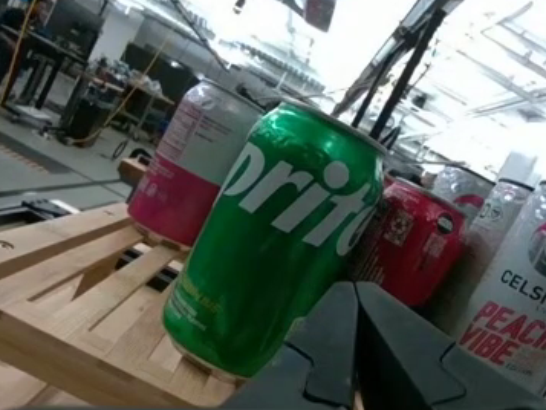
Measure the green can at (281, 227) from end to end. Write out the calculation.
True size: about 11.8 cm
Edge pixels: (209, 364), (338, 121)
Size in pixels = sqrt((338 - 209)^2 + (364 - 121)^2) = 275 px
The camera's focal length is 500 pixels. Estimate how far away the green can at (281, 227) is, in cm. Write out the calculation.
Distance from the camera = focal length * true size / size in pixels = 500 * 11.8 / 275 = 21.5 cm
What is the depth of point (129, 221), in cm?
38.2
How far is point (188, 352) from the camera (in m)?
0.22
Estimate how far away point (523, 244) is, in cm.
27.5
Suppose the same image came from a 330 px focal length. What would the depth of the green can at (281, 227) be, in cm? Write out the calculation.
Distance from the camera = focal length * true size / size in pixels = 330 * 11.8 / 275 = 14.2 cm
